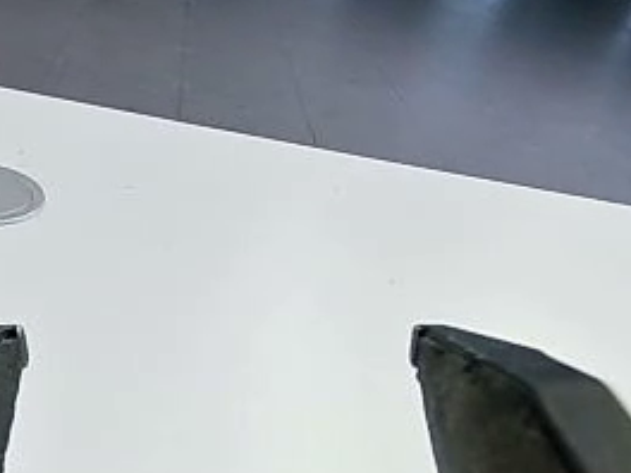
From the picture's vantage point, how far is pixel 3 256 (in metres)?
0.284

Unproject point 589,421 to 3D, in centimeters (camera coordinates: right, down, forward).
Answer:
(2.5, 1.7, 7.0)

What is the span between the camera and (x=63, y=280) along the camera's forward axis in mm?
281

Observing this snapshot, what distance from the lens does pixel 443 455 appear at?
0.304 feet

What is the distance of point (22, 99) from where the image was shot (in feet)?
1.370

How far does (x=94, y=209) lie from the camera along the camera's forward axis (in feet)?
1.096

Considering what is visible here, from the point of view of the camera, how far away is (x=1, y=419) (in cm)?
8.8

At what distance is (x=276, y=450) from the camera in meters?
0.233

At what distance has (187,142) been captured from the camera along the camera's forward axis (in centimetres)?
42.4

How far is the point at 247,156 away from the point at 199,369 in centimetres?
19.5

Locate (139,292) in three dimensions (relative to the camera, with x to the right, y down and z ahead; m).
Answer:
(-0.072, 0.023, 0.288)

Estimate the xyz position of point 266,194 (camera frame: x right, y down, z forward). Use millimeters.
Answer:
(-27, -22, 392)

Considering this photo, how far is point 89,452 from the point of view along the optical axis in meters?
0.209
